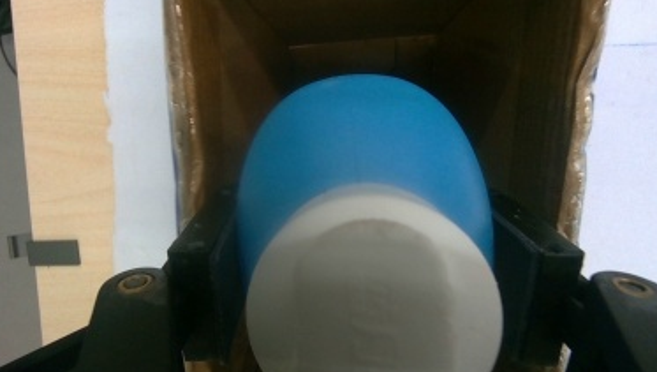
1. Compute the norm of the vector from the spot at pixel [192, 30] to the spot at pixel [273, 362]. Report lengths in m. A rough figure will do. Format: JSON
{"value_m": 0.09}
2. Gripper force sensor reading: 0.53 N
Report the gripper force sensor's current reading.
The gripper force sensor reads 0.53 N.
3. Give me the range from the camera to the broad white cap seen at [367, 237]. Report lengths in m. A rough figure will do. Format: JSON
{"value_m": 0.06}
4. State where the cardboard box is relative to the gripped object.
The cardboard box is beneath and around the gripped object.
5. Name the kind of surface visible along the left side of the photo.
Light wooden tabletop and white paper
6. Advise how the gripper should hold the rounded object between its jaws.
Grip firmly by its sides
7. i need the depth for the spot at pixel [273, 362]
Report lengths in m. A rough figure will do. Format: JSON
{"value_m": 0.06}
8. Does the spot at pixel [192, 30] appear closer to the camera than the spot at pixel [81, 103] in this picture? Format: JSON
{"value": true}
